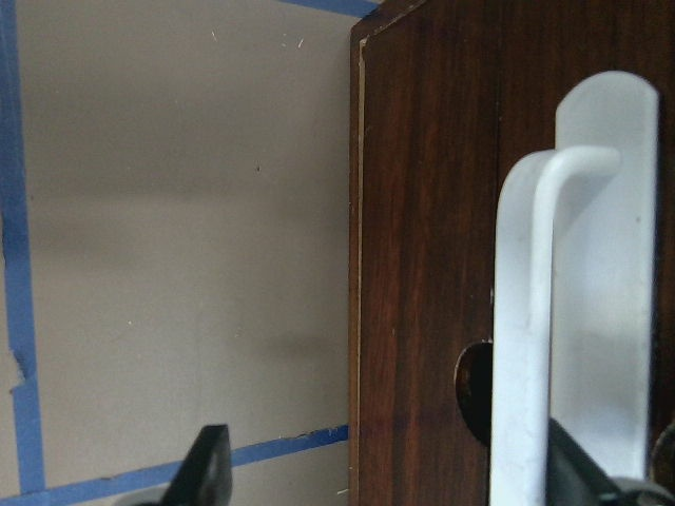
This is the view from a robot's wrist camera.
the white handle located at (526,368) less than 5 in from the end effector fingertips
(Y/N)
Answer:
Y
